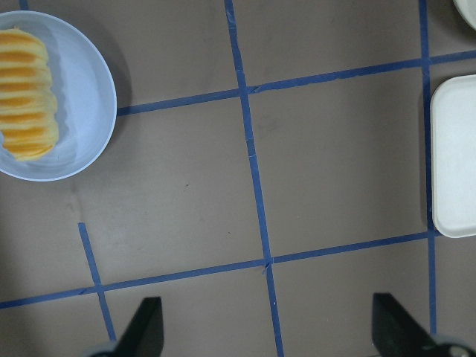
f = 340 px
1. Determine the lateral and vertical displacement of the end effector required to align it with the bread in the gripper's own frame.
0.256 m to the left / 0.118 m up
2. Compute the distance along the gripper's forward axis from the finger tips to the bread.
0.247 m
